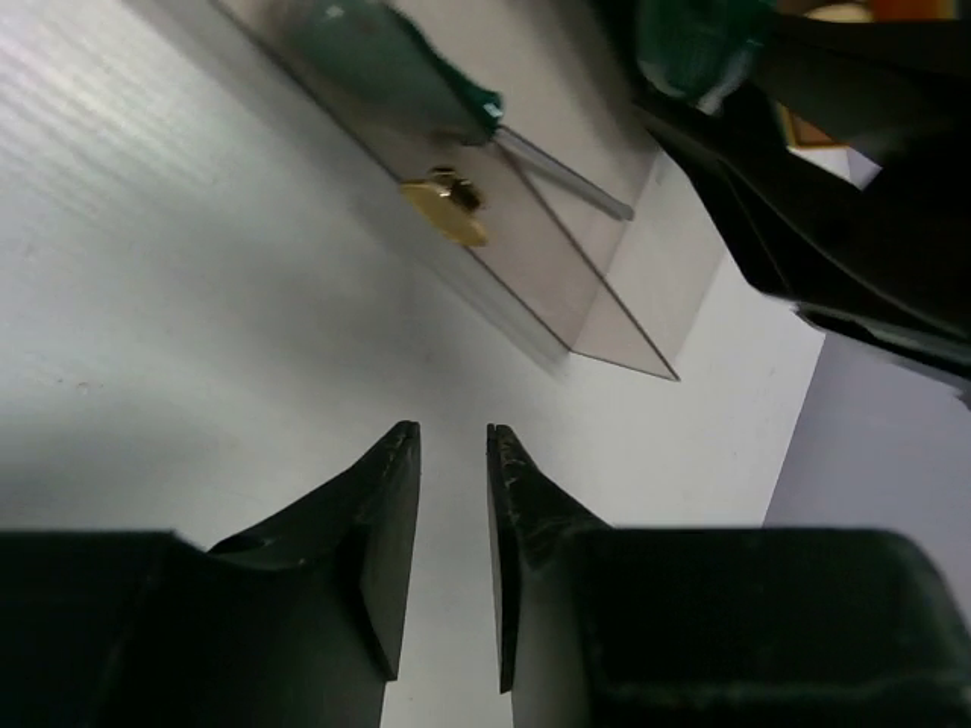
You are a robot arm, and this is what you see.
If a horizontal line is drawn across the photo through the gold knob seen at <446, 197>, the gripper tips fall below it.
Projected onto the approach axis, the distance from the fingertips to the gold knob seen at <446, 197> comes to 10.3 cm.
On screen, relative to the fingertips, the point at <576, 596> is lower.
